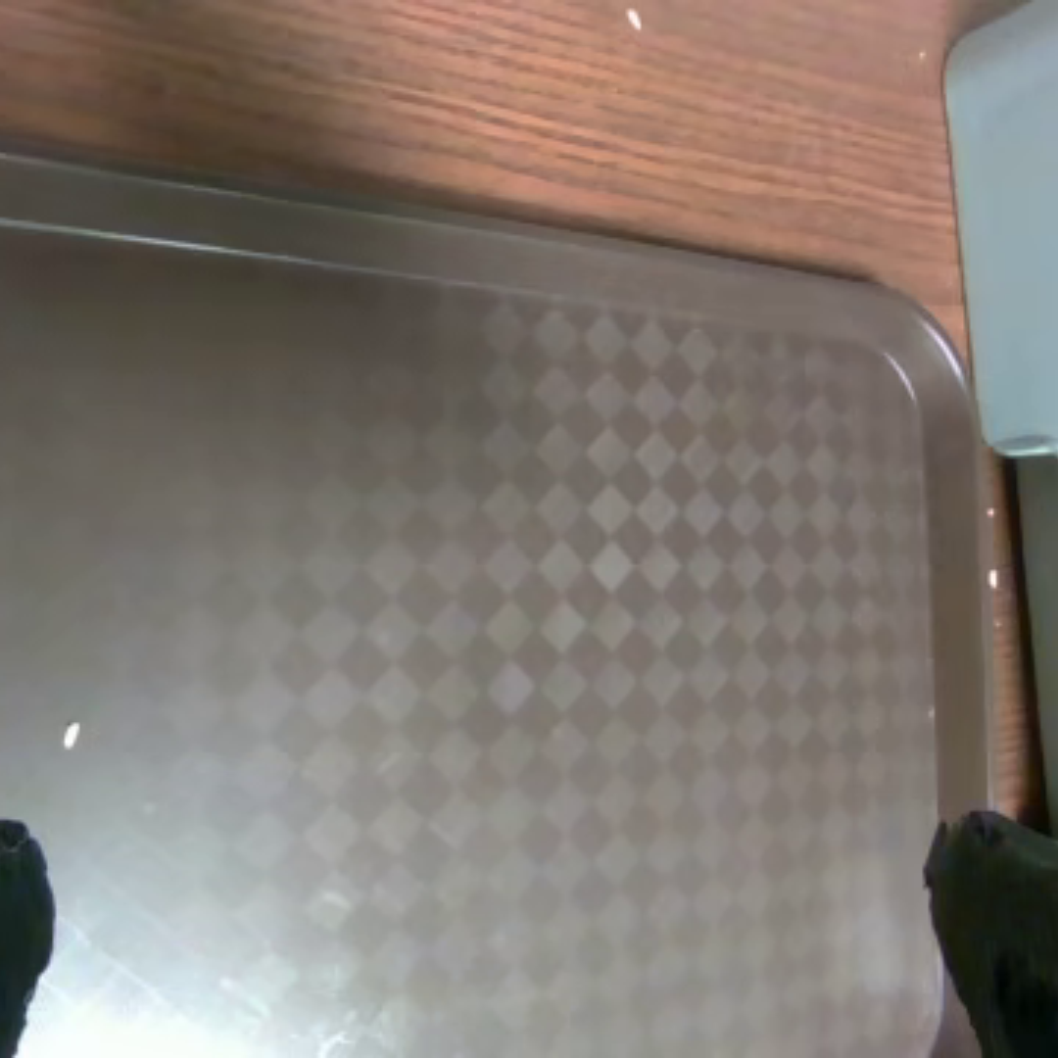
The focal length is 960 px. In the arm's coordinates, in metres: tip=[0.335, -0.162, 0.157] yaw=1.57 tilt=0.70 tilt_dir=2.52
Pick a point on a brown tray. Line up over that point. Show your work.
Brown tray: pixel (354, 553)
Going straight down, the gripper lands at: (193, 715)
Gap right in the image ≈ 0.041 m
Gap up in the image ≈ 0.043 m
Image right, in the arm's axes = (cos(yaw), sin(yaw)) = (cos(1.57), sin(1.57)) = (0.001, 1.000)
Image up, in the arm's axes = (-sin(yaw), cos(yaw)) = (-1.000, 0.001)
Move = gap right × image right + gap up × image up = 0.041 × (0.001, 1.000) + 0.043 × (-1.000, 0.001) = (-0.043, 0.041) m
Goal = tip + move = (0.335, -0.162) + (-0.043, 0.041) = (0.292, -0.121) m
Distance to move = √((-0.043)² + 0.041²) = 0.059 m
Lined up already (within 0.02 m)? 0.059 ≥ 0.02, so no
